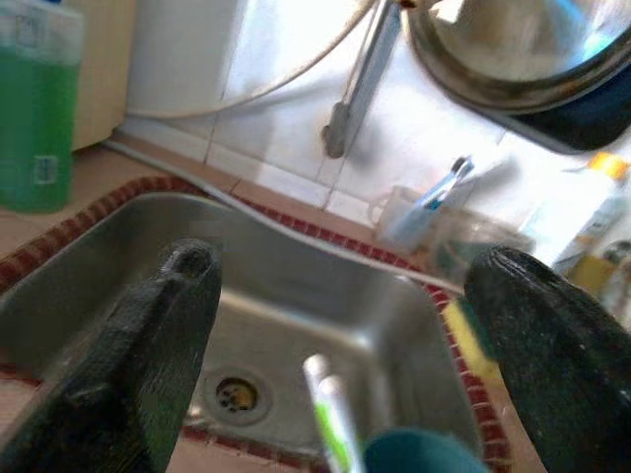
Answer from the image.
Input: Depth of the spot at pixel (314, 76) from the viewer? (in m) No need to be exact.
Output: I'd say 0.52 m.
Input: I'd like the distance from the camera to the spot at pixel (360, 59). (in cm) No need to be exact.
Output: It's 48 cm away.
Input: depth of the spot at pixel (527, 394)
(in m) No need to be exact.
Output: Looks like 0.08 m.
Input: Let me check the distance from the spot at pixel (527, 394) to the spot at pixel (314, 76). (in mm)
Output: approx 503 mm
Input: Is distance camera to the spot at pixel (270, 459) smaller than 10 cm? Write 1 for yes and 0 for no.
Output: 0
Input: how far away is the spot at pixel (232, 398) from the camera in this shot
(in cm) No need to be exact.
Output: I'd say 46 cm.
